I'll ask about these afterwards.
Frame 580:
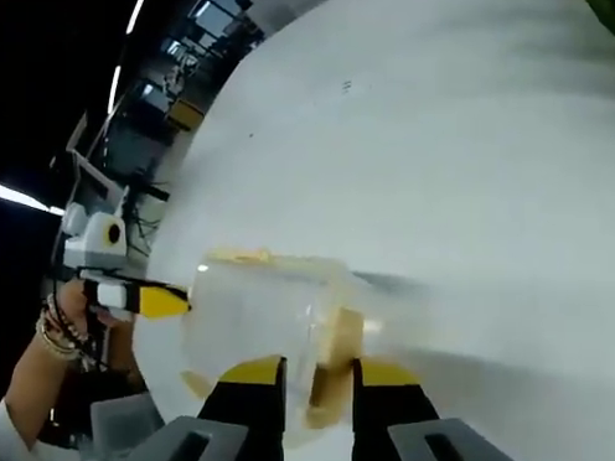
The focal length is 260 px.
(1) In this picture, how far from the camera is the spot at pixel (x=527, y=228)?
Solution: That's 13 centimetres.
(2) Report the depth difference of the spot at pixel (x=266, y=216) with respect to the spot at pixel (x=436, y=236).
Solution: Around 16 centimetres deeper.
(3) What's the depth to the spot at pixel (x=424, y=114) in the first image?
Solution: The depth is 22 centimetres.
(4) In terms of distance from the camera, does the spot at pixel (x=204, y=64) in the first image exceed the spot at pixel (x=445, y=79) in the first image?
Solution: Yes.
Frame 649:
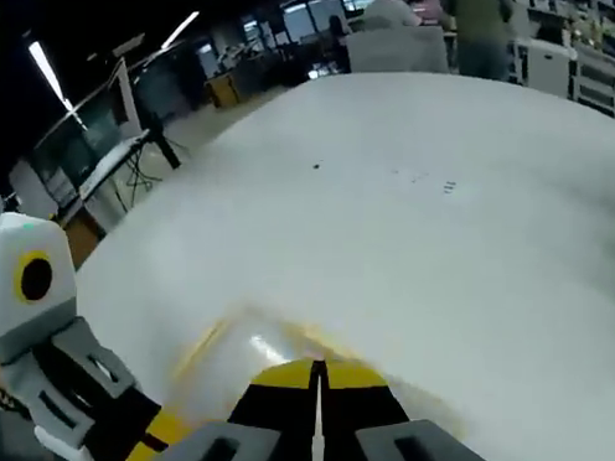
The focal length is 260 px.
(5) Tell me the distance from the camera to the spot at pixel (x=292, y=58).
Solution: 429 centimetres or so.
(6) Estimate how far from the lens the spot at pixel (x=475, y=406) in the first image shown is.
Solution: I'd estimate 11 centimetres.
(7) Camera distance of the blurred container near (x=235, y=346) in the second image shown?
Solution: It's 24 centimetres away.
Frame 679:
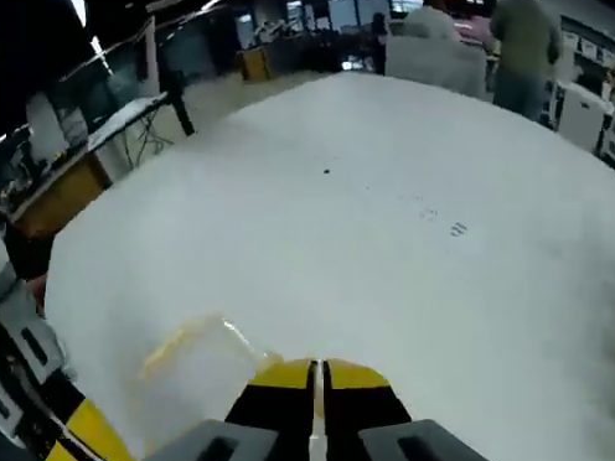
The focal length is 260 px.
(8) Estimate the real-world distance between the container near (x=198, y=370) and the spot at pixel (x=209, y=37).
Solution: I'd say 577 centimetres.
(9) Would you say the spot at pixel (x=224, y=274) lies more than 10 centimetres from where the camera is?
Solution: Yes.
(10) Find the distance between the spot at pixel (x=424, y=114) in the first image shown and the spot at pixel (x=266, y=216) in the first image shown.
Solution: 22 centimetres or so.
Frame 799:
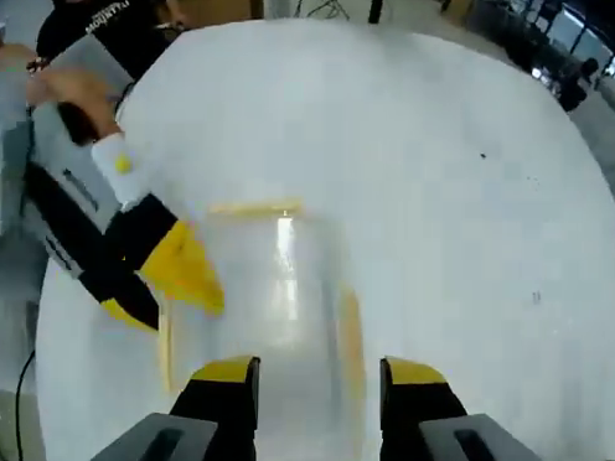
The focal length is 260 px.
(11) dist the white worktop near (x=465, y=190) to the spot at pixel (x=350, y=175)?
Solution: They're about 15 centimetres apart.
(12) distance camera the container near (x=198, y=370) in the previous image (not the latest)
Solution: Approximately 21 centimetres.
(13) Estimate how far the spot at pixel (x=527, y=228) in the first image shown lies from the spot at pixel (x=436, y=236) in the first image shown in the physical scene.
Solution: Estimated: 7 centimetres.
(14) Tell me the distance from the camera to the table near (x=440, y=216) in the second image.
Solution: The camera is 27 centimetres from the table near (x=440, y=216) in the second image.
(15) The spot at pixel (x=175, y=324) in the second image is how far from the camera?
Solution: About 28 centimetres from the camera.
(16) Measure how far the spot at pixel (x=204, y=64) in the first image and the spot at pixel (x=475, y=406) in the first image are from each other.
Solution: roughly 565 centimetres
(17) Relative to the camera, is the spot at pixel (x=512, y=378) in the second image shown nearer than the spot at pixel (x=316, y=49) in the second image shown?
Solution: Yes.
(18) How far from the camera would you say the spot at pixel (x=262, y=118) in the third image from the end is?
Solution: About 75 centimetres from the camera.
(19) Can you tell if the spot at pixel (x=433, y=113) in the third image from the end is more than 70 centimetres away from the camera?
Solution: No.
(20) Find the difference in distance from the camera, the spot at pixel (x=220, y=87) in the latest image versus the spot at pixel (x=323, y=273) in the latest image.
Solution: That's about 12 centimetres.
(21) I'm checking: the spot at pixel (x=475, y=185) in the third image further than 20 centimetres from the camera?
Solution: Yes.
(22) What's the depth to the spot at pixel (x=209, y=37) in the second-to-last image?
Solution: Roughly 393 centimetres from the viewpoint.
